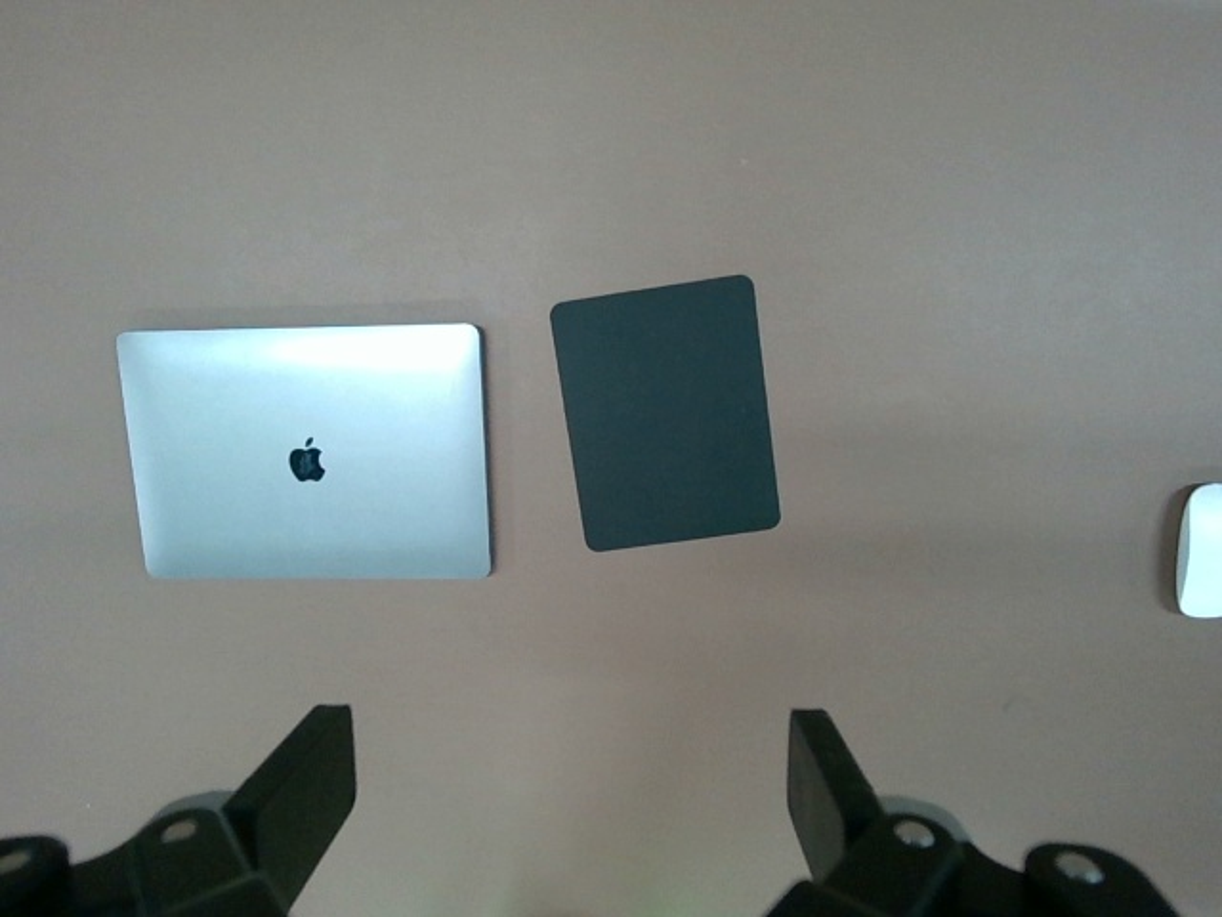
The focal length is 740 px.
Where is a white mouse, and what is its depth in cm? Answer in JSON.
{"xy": [1194, 583], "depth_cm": 59.2}
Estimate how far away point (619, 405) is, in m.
0.606
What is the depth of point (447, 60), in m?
0.570
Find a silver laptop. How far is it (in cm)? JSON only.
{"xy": [302, 453], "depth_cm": 61.7}
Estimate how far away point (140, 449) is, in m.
0.623
